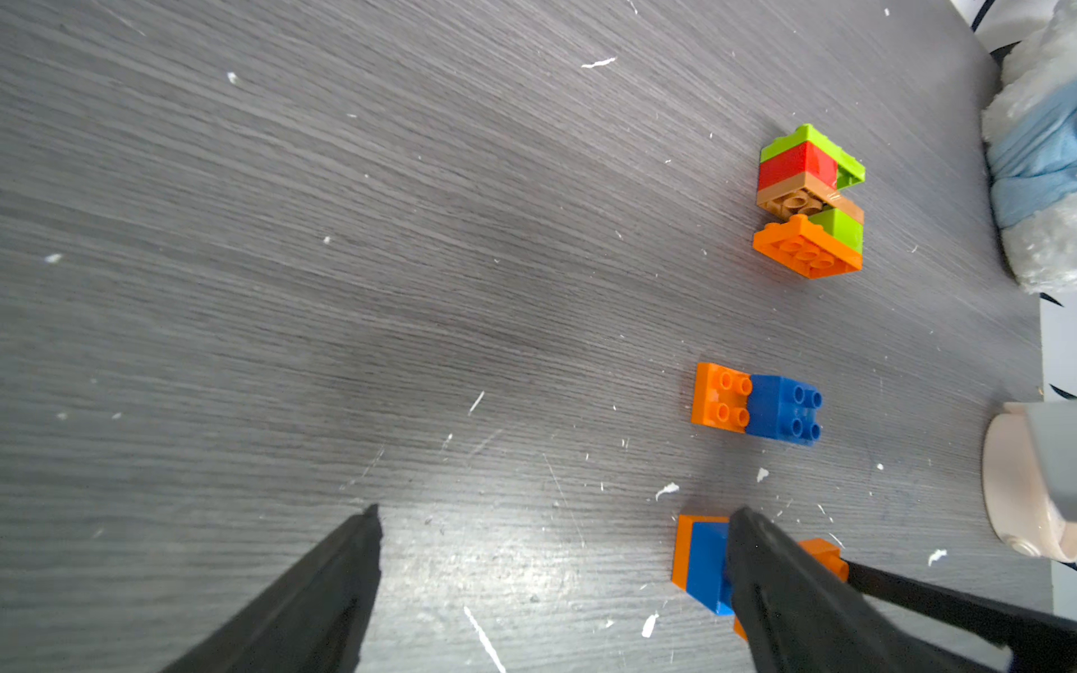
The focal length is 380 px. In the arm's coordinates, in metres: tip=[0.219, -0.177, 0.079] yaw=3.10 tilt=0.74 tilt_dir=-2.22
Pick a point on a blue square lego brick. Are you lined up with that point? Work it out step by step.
Blue square lego brick: at (783, 400)
Spot straight below the gripper: (474, 475)
Error right in the picture ≈ 0.157 m
Error up in the picture ≈ 0.025 m
Picture right, in the arm's axes = (cos(yaw), sin(yaw)) = (cos(3.10), sin(3.10)) = (-0.999, 0.042)
Picture up, in the arm's axes = (-sin(yaw), cos(yaw)) = (-0.042, -0.999)
Move = error right · picture right + error up · picture up = 0.157 · (-0.999, 0.042) + 0.025 · (-0.042, -0.999) = (-0.158, -0.018) m
Target = tip + move = (0.219, -0.177) + (-0.158, -0.018) = (0.061, -0.195) m
Distance to move = √((-0.158)² + (-0.018)²) = 0.159 m
Lined up (within 0.02 m)? 0.159 ≥ 0.02, so no
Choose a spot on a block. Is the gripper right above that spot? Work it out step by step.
Block: at (723, 386)
Spot straight below the gripper: (474, 475)
Error right in the picture ≈ 0.130 m
Error up in the picture ≈ 0.032 m
Picture right, in the arm's axes = (cos(yaw), sin(yaw)) = (cos(3.10), sin(3.10)) = (-0.999, 0.042)
Picture up, in the arm's axes = (-sin(yaw), cos(yaw)) = (-0.042, -0.999)
Move = error right · picture right + error up · picture up = 0.130 · (-0.999, 0.042) + 0.032 · (-0.042, -0.999) = (-0.131, -0.027) m
Target = tip + move = (0.219, -0.177) + (-0.131, -0.027) = (0.088, -0.204) m
Distance to move = √((-0.131)² + (-0.027)²) = 0.134 m
Lined up (within 0.02 m)? 0.134 ≥ 0.02, so no
